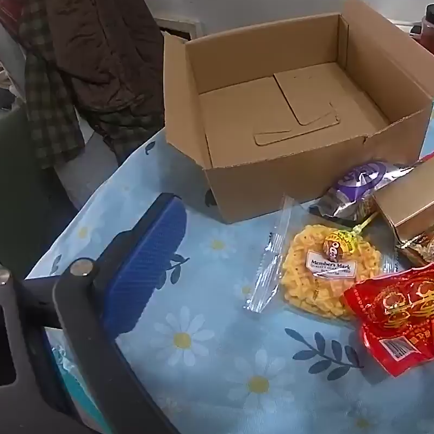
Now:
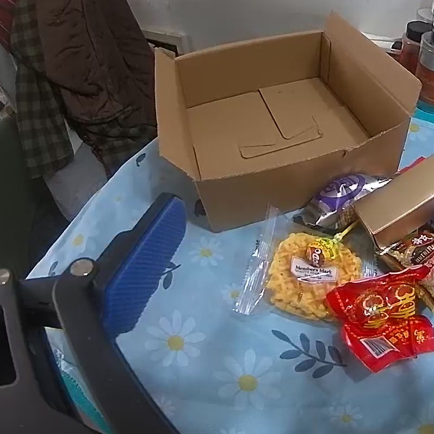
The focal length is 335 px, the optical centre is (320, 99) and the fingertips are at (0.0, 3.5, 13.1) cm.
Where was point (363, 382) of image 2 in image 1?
[381, 384]
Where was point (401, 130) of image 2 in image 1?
[423, 116]
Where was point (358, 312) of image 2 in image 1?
[378, 311]
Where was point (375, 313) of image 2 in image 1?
[396, 312]
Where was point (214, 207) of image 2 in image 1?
[225, 197]
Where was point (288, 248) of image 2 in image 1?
[304, 241]
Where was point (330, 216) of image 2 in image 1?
[349, 206]
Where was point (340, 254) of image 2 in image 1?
[359, 247]
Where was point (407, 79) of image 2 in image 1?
[430, 62]
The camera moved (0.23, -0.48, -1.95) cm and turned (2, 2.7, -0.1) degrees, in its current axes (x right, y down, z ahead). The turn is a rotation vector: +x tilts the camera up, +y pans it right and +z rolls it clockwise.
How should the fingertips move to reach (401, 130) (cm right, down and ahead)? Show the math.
In image 1: (423, 116)
Lens distortion: small
With the camera's turn undone = (423, 116) rotated by (-2, -2.7, 0.1) degrees = (406, 128)
Parallax in x = 406 - 401 = 5 px, too small to triangulate
Depth ~ 34.8 cm
Right of the camera ~ 8.6 cm
Down from the camera ~ 3.3 cm
From the fingertips = (right, down, depth) - fingertips = (8.6, 3.3, 34.8) - (0.0, 3.5, 13.1) = (8.6, -0.2, 21.7) cm
Between the fingers? no
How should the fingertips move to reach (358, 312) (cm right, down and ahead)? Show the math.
In image 1: (378, 311)
Lens distortion: too large to triangulate
Depth ~ 22.0 cm
Right of the camera ~ 3.0 cm
Down from the camera ~ 16.5 cm
From the fingertips = (right, down, depth) - fingertips = (3.0, 16.5, 22.0) - (0.0, 3.5, 13.1) = (3.0, 13.0, 8.9) cm
Between the fingers? no
